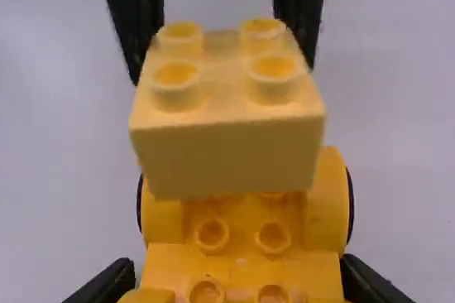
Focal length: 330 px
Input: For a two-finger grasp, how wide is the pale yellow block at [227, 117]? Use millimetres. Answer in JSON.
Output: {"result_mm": 33}
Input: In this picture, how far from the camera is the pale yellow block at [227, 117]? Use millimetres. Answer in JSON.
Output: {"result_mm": 54}
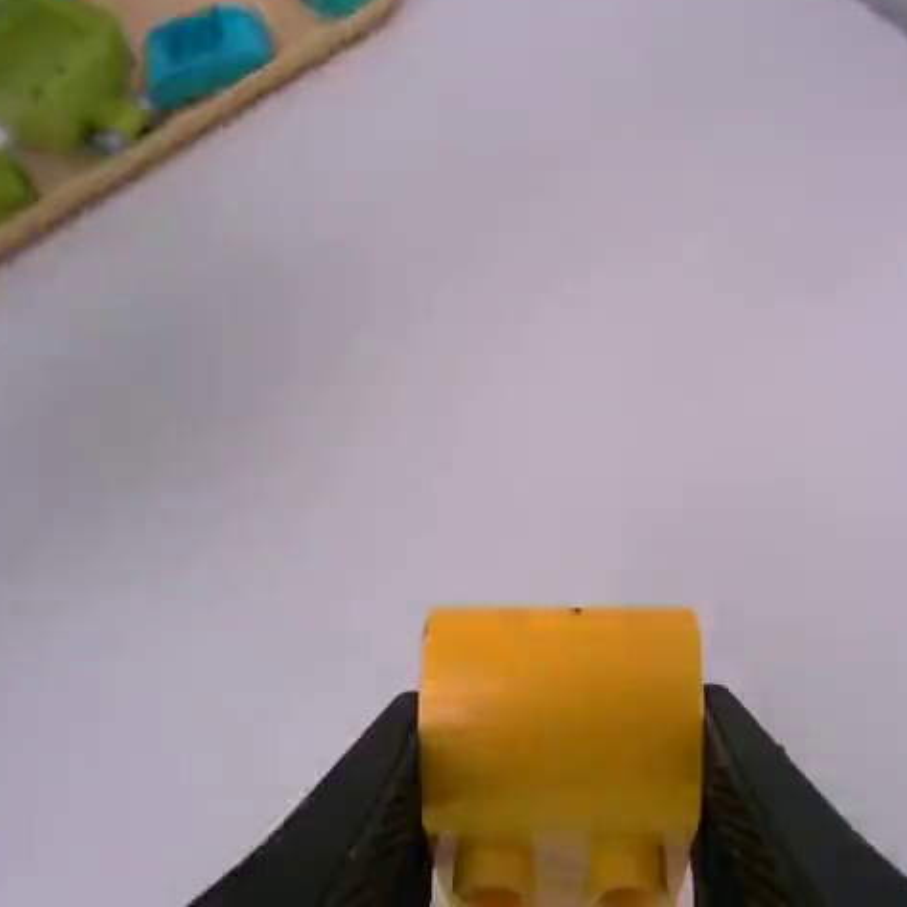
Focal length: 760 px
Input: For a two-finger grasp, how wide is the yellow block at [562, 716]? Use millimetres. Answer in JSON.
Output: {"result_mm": 31}
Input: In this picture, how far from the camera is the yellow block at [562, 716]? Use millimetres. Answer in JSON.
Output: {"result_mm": 83}
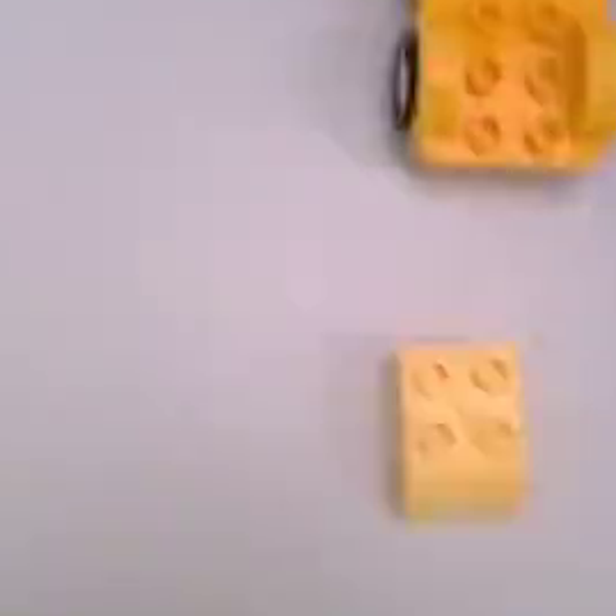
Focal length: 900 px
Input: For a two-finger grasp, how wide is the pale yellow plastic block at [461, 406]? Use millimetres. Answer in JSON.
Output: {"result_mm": 33}
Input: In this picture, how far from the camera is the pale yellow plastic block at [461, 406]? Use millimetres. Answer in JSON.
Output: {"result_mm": 243}
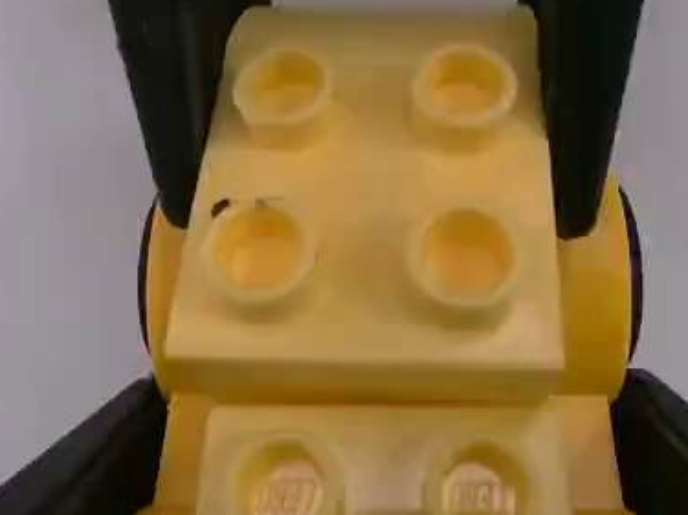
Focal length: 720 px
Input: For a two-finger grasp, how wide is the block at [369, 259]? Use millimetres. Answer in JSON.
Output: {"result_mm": 32}
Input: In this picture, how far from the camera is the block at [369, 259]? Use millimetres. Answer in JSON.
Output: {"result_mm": 61}
